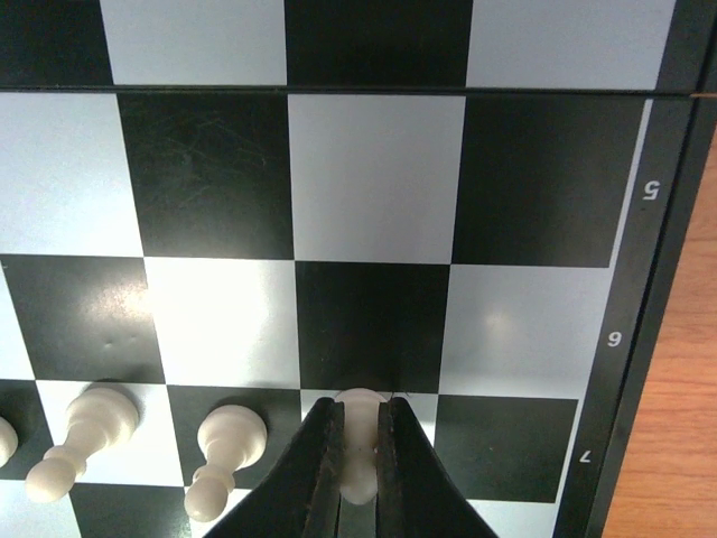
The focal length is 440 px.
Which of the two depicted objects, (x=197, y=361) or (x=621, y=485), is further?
(x=621, y=485)

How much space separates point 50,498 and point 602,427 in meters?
0.118

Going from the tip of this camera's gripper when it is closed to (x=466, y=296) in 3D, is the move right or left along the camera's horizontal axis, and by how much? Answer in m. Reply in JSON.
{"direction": "right", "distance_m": 0.021}

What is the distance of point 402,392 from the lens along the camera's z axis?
0.100 meters

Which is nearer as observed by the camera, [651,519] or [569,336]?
[569,336]

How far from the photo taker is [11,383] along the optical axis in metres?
0.104

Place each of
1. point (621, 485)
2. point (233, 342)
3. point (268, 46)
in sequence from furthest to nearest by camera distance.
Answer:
point (621, 485), point (233, 342), point (268, 46)

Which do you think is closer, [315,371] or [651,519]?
[315,371]

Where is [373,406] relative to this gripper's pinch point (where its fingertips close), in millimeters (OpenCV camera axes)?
(2, -3, 1)

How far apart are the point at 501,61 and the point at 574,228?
0.112 feet

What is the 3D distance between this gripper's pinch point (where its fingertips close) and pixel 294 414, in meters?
0.018

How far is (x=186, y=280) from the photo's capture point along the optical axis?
0.092m

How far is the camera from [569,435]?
0.335ft

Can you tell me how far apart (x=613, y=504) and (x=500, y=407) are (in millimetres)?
66

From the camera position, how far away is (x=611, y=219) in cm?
8.4

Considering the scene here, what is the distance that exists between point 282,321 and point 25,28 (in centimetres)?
7.0

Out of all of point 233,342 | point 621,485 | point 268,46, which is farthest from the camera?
point 621,485

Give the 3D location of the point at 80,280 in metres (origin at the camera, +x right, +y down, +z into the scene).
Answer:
(-0.060, 0.003, 0.093)

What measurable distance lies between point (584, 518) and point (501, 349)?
56 mm

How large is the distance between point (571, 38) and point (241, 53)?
0.186 ft

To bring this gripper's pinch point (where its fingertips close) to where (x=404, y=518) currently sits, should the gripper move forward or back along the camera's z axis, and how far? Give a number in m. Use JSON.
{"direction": "back", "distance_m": 0.043}

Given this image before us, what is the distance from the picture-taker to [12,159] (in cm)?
8.5

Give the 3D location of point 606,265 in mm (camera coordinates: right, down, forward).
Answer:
(49, -1, 87)

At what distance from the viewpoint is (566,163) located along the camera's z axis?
3.17 inches

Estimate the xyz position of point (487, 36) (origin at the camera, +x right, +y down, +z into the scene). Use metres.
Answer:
(0.022, -0.039, 0.074)

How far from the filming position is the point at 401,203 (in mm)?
84

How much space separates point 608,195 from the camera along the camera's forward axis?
82 mm
